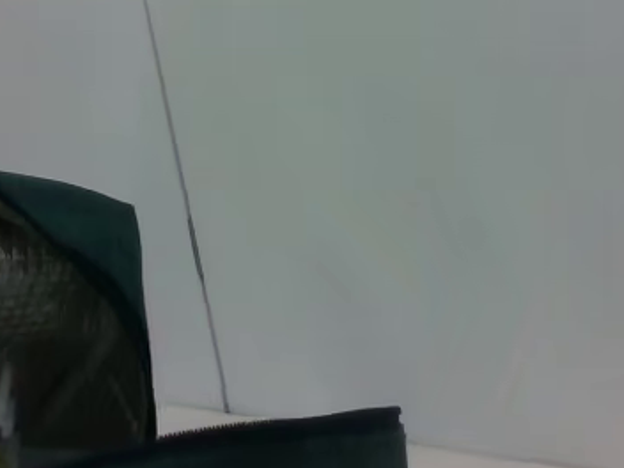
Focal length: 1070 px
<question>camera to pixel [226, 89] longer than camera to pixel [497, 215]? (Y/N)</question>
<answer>Y.</answer>
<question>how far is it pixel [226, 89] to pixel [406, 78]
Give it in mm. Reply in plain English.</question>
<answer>Between pixel [226, 89] and pixel [406, 78], the distance is 151 millimeters.</answer>
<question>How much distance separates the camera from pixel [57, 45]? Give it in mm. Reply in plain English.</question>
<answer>In camera coordinates, pixel [57, 45] has a depth of 826 millimeters.</answer>
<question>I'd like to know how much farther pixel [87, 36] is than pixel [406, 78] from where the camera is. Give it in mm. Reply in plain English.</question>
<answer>From the viewpoint, pixel [87, 36] is farther than pixel [406, 78] by approximately 188 millimeters.</answer>
